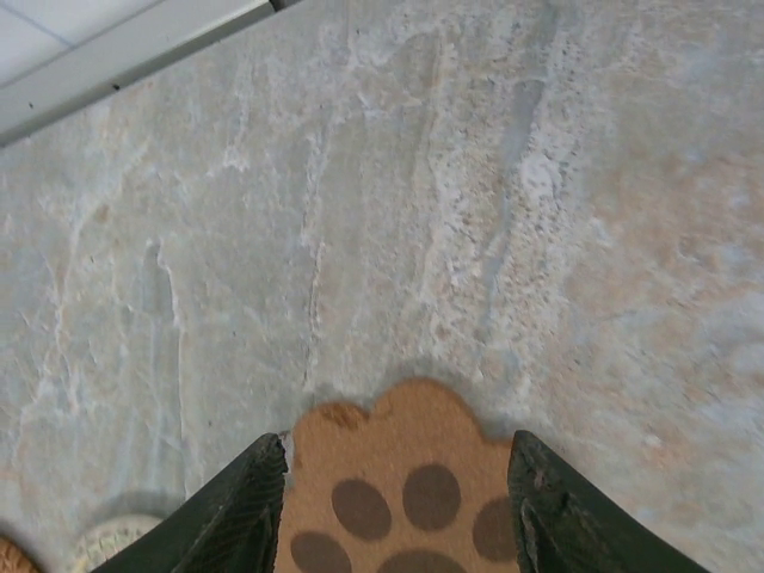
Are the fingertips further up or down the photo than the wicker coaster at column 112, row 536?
up
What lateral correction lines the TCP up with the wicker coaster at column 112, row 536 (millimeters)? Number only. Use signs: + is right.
-120
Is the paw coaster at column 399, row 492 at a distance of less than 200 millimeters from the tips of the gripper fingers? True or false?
true
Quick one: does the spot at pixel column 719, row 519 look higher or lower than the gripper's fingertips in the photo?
lower
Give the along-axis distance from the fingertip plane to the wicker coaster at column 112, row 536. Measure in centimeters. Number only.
6.0
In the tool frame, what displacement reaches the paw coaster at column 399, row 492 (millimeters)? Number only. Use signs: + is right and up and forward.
2, -63, 45
